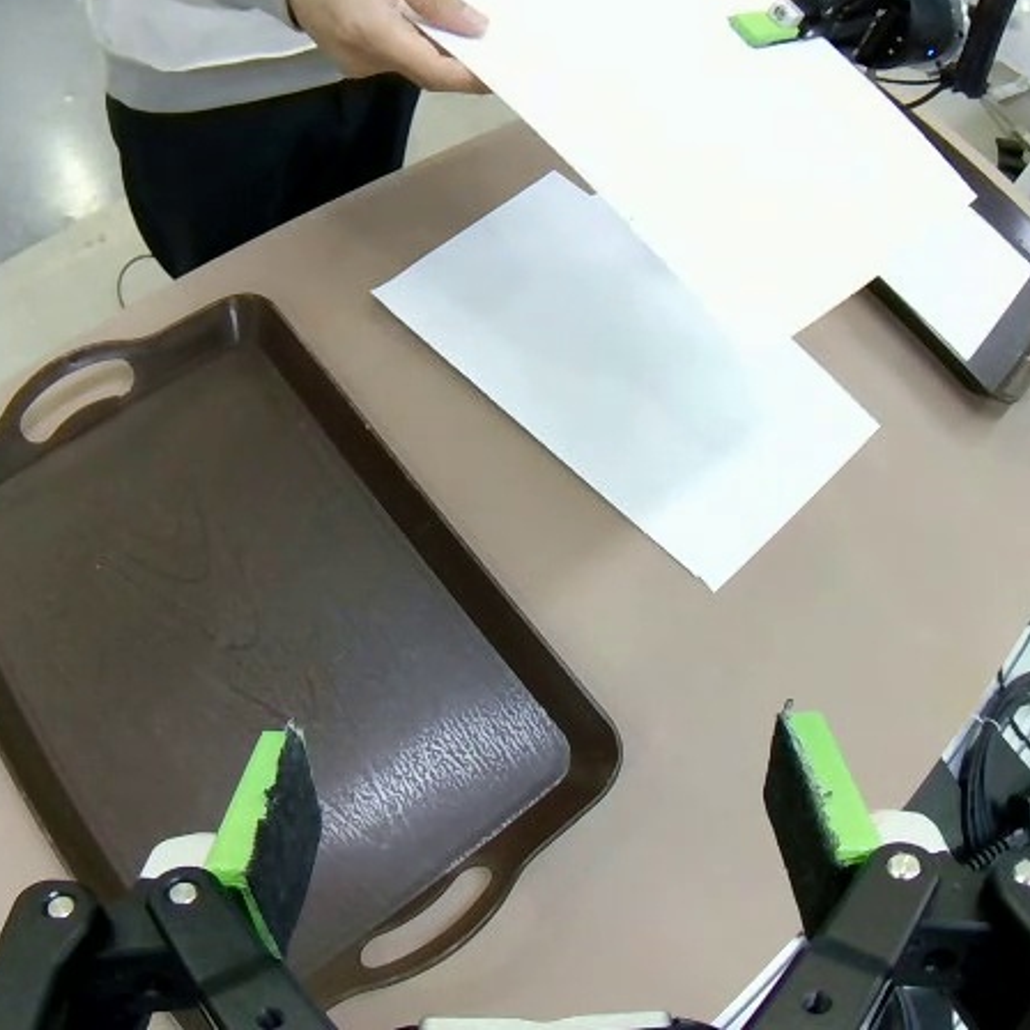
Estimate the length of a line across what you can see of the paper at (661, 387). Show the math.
Actual size: about 31.9 cm
Endpoints: (476, 226), (798, 507)
Apparent size = sqrt((798 - 476)^2 + (507 - 226)^2) = 427 px
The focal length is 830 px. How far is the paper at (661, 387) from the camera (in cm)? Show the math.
Distance from the camera = focal length * actual size / apparent size = 830 * 31.9 / 427 = 62.0 cm
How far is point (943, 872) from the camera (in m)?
0.088
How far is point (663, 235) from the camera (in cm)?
38.4
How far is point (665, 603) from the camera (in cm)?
51.2
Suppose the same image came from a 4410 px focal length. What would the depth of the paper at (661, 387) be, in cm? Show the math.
Distance from the camera = focal length * actual size / apparent size = 4410 * 31.9 / 427 = 329.5 cm
